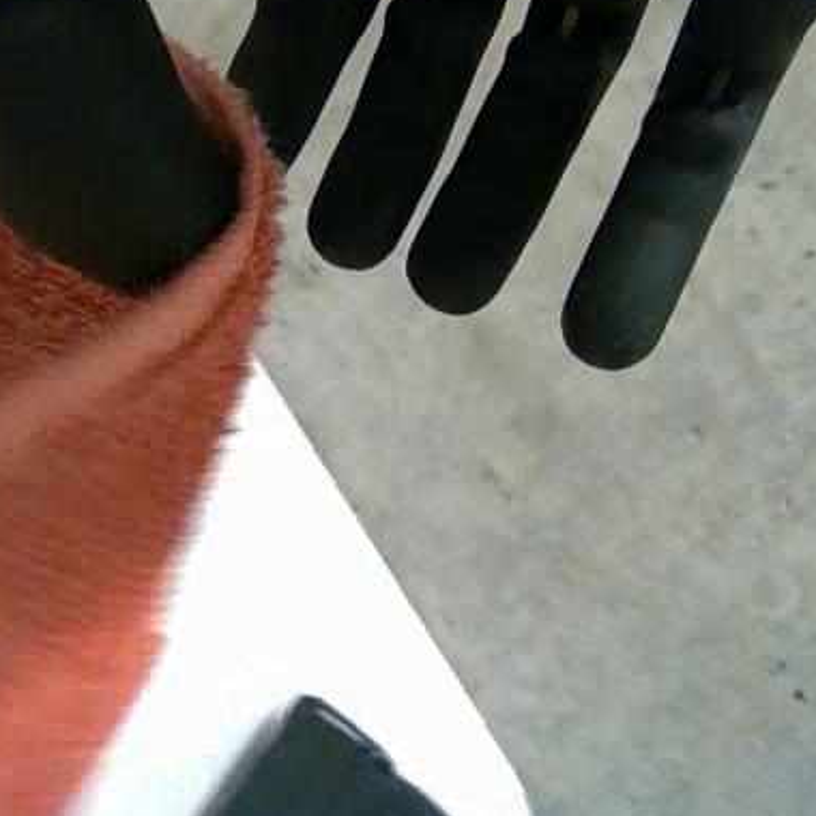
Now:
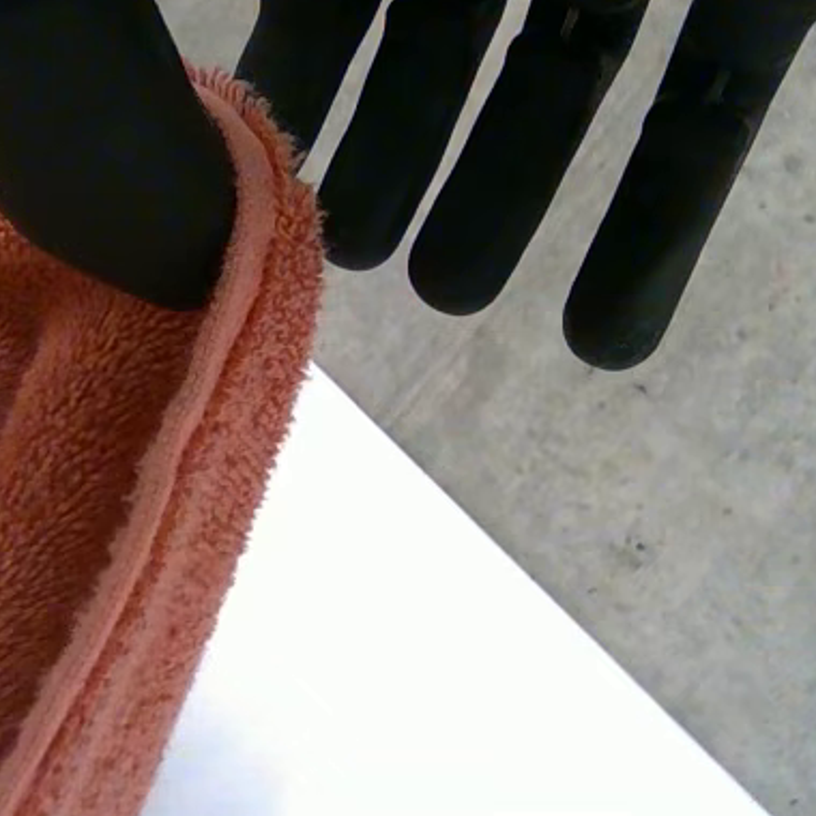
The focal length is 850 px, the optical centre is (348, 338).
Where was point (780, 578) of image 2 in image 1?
[425, 320]
